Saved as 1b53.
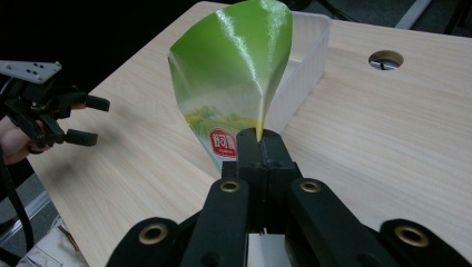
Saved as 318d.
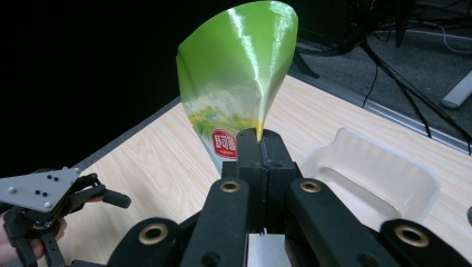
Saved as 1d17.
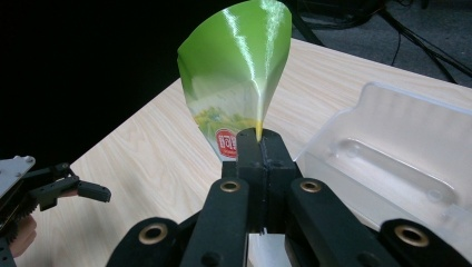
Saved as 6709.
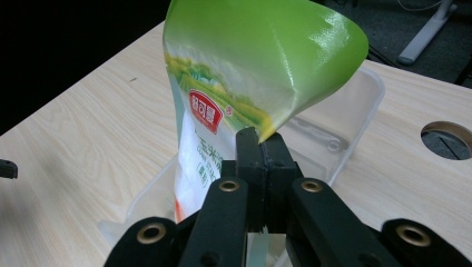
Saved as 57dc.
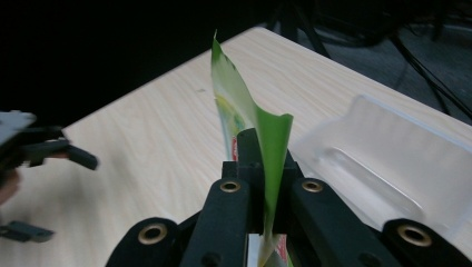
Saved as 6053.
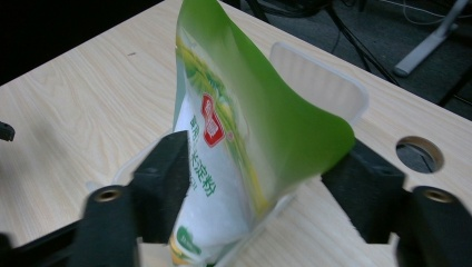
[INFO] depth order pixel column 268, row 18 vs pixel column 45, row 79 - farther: pixel column 268, row 18
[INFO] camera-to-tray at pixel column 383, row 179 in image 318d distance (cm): 32.3
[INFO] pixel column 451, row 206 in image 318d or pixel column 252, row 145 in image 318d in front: pixel column 252, row 145 in image 318d
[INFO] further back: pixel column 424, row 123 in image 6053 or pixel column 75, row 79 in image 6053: pixel column 75, row 79 in image 6053
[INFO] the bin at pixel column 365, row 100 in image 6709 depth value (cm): 22.3
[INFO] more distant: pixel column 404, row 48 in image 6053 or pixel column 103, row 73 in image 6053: pixel column 404, row 48 in image 6053
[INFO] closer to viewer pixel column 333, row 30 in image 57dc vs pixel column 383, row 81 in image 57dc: pixel column 383, row 81 in image 57dc
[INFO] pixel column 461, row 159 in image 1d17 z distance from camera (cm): 21.8
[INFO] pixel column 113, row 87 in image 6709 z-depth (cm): 42.8
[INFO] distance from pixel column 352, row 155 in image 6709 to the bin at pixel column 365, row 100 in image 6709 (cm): 6.9
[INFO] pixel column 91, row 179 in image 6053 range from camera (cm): 29.8
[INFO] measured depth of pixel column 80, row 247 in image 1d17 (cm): 33.6
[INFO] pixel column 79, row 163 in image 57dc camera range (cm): 31.2
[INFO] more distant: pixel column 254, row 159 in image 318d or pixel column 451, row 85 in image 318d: pixel column 451, row 85 in image 318d
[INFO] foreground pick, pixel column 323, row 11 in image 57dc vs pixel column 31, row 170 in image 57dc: pixel column 31, row 170 in image 57dc
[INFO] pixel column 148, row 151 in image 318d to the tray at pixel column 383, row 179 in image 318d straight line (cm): 41.6
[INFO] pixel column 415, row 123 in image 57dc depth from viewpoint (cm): 21.5
